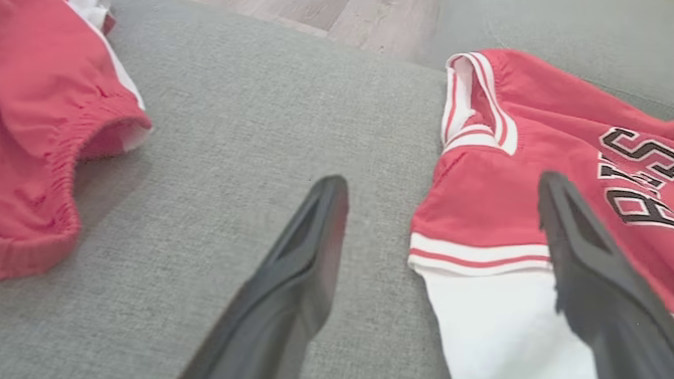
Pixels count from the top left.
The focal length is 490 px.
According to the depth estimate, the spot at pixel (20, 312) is 8.0 inches from the camera.
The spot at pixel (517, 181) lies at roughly 10.0 inches from the camera.
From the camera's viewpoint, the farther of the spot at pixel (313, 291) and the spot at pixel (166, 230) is the spot at pixel (166, 230).
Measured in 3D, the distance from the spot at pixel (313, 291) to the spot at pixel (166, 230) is 6.5 inches.
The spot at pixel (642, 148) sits 13.0 inches from the camera.
